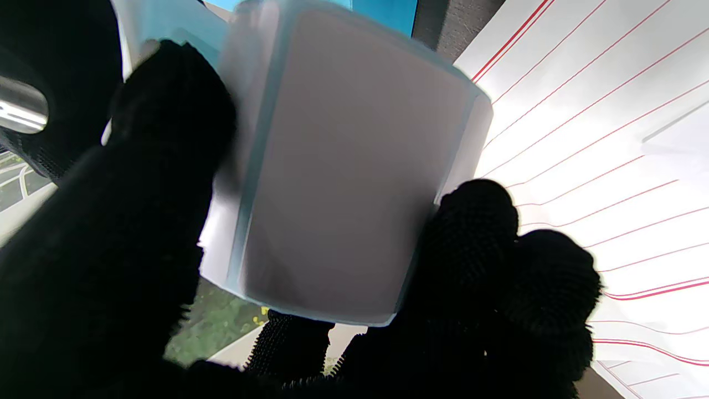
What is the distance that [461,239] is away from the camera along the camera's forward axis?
7.8cm

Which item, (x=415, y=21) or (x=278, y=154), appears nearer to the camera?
(x=278, y=154)

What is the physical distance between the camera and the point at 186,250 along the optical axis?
6.2cm

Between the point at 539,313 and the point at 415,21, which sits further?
the point at 415,21

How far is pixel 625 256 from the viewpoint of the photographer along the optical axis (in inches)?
6.47

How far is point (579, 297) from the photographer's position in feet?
0.230

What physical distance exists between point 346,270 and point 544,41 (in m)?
0.148

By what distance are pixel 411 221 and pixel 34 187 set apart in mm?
884

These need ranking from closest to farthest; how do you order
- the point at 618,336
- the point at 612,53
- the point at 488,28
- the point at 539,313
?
the point at 539,313 → the point at 612,53 → the point at 488,28 → the point at 618,336

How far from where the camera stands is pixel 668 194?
133 millimetres

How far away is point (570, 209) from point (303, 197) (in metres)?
0.176

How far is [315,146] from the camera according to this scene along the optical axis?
0.077 m

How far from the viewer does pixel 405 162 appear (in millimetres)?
83

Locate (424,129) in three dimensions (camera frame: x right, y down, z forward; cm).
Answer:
(2.1, -2.2, 8.2)

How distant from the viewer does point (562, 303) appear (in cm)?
7.0

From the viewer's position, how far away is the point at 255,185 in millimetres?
77

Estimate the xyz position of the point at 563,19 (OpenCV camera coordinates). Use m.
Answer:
(0.096, -0.085, 0.132)

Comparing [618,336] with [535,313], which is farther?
[618,336]

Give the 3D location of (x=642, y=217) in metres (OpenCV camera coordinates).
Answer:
(0.146, 0.003, 0.148)

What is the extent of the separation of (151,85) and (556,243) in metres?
0.102

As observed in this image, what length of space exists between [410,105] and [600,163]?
132 millimetres

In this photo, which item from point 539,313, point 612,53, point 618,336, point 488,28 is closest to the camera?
point 539,313

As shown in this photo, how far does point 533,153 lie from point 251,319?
42.9cm
